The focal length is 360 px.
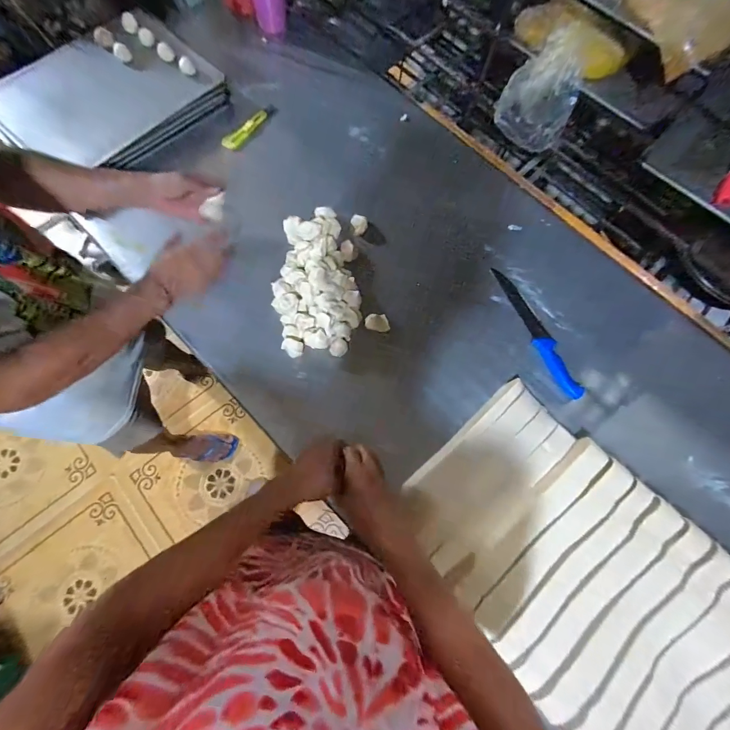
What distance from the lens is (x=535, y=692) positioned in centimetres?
53.1

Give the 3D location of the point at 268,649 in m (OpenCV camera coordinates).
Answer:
(-0.080, 0.236, 0.298)

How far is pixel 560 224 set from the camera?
83.0 cm

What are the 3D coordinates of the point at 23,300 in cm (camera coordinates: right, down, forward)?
(-47.8, -9.2, 49.2)

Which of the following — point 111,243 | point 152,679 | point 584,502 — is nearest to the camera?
point 152,679

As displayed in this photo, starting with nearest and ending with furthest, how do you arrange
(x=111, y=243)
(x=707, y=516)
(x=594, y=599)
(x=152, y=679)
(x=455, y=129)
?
(x=152, y=679)
(x=594, y=599)
(x=707, y=516)
(x=111, y=243)
(x=455, y=129)

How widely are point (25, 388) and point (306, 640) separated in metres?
0.473

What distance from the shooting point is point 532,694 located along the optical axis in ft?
1.742

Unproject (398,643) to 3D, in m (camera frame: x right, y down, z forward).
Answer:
(0.034, 0.285, 0.372)

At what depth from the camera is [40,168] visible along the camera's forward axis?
1.872 feet

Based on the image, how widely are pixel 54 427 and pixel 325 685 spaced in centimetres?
65.9

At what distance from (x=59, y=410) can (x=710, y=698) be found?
114.8 cm

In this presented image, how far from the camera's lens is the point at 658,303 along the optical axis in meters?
0.776

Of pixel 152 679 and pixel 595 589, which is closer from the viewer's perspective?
pixel 152 679

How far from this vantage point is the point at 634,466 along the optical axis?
77.0cm

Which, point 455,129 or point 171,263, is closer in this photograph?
point 171,263

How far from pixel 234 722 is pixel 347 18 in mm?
1381

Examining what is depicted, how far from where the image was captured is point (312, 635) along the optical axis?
0.332 m

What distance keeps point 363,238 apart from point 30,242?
0.576 meters

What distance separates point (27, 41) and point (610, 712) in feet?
5.844

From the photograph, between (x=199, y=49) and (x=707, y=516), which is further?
(x=199, y=49)

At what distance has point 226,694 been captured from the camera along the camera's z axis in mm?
252

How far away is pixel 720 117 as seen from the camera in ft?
2.332
